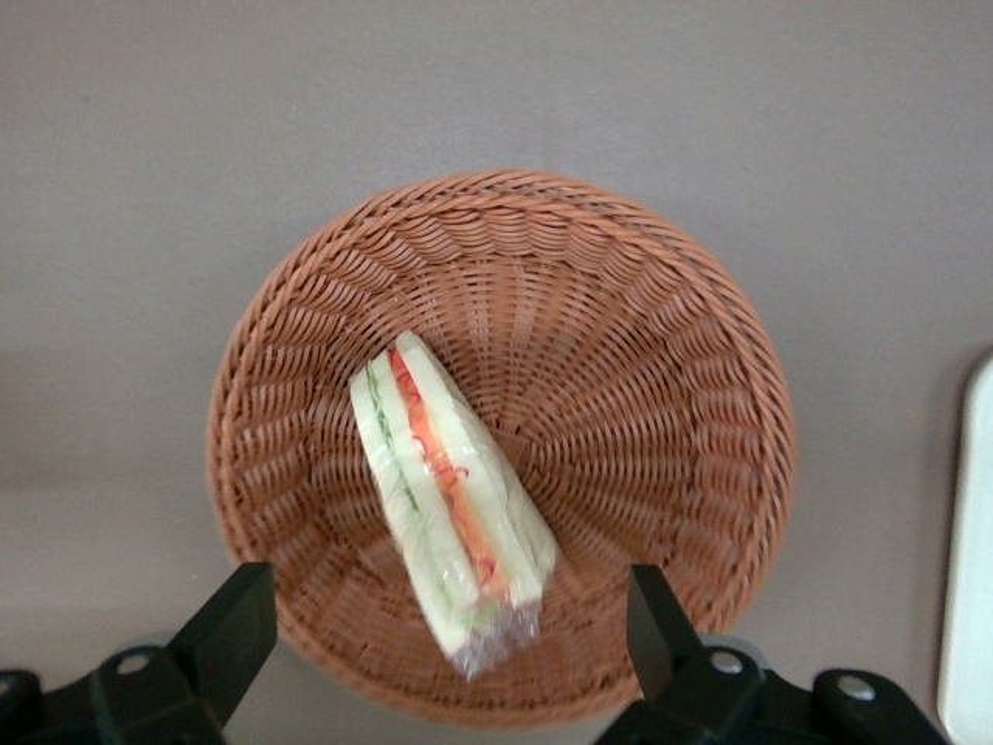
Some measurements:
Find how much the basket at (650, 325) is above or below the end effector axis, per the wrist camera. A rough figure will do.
2 inches up
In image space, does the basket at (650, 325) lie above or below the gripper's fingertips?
above
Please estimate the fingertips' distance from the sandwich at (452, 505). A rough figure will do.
4 inches
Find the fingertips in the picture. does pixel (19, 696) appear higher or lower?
lower
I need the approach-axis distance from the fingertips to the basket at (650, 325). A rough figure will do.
7 inches
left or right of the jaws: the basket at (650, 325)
right
